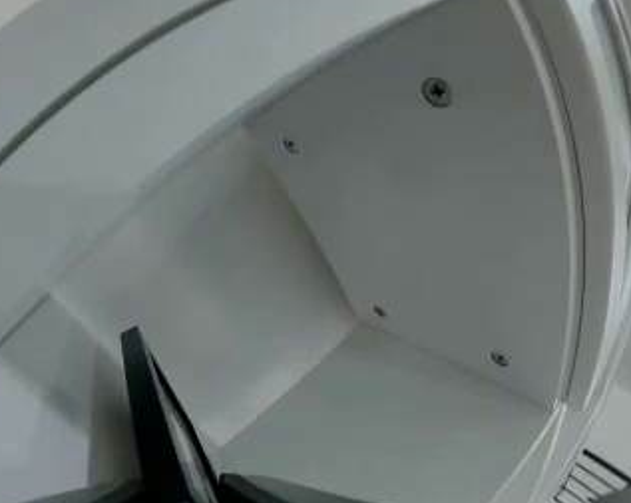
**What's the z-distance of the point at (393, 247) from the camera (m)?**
Approximately 0.243 m.

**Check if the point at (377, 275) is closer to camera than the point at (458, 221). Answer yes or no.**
No.

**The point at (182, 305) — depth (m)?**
0.254 m.

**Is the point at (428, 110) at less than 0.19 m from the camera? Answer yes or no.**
Yes.

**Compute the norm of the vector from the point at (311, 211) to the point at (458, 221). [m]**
Looks like 0.134 m.

